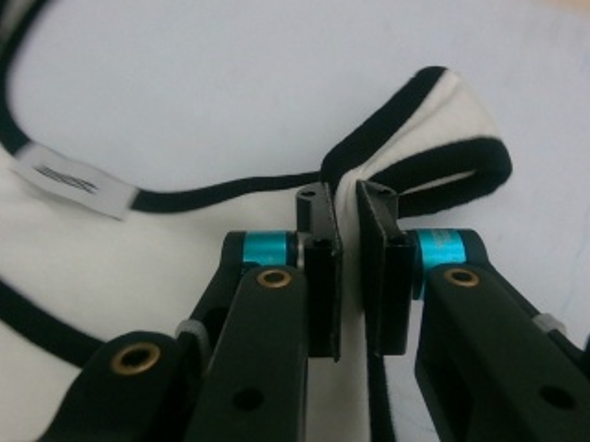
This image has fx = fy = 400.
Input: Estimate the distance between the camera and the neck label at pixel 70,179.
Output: It's roughly 15 cm from the lens.
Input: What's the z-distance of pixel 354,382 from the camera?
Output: Around 11 cm.
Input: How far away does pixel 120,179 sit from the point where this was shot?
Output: The camera is 15 cm from pixel 120,179.
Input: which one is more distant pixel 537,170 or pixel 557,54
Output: Looks like pixel 557,54.
